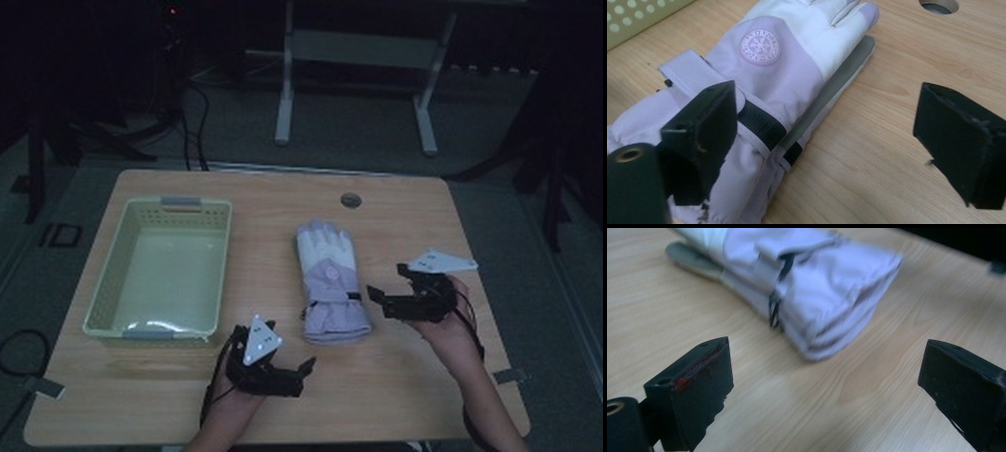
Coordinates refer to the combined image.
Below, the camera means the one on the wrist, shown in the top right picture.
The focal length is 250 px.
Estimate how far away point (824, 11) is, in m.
0.205
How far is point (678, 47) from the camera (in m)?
0.288
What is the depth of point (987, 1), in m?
0.325
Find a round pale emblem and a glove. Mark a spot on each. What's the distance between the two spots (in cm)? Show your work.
Round pale emblem: at (760, 47), depth ≈ 17.6 cm
Glove: at (788, 63), depth ≈ 18.2 cm
Offset across the image ≈ 2.2 cm
Depth offset = 18.2 − 17.6 = 0.6 cm
Total distance = √(offset across the image² + depth offset²) = √(2.2² + 0.6²) = 2.3 cm
